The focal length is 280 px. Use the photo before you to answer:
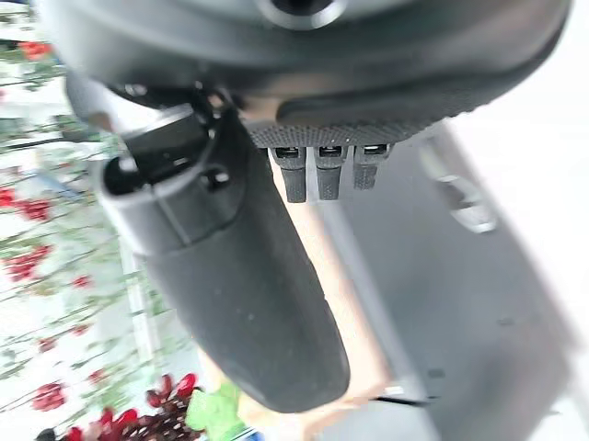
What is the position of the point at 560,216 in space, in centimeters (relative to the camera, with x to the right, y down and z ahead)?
(45.7, -2.0, 46.3)

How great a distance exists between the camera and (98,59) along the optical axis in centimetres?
4.6

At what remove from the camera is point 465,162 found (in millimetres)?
575

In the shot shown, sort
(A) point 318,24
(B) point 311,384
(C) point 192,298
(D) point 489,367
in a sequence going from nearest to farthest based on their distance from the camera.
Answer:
(A) point 318,24, (C) point 192,298, (B) point 311,384, (D) point 489,367

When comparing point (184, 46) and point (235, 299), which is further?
point (235, 299)

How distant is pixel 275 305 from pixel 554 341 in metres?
0.668

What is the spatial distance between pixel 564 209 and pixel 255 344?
609 mm

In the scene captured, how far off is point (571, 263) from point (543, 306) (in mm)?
94

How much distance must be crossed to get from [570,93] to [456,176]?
214 millimetres

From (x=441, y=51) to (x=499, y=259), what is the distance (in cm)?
63.5

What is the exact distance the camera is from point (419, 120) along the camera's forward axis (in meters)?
0.068

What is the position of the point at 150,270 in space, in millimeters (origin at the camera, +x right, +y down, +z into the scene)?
(-32, 10, 62)

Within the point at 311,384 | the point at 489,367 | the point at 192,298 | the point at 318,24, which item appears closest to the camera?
the point at 318,24

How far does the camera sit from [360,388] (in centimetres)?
35.1

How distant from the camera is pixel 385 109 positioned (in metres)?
0.062

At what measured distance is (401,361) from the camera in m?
0.355

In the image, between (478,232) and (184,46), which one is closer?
(184,46)

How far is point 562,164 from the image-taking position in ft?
1.481

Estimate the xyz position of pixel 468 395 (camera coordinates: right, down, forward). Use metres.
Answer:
(0.243, 0.232, 0.376)

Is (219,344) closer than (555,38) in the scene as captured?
No

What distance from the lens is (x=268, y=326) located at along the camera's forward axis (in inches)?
2.84

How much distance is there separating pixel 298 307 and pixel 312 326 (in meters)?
0.010

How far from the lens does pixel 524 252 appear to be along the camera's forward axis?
514mm
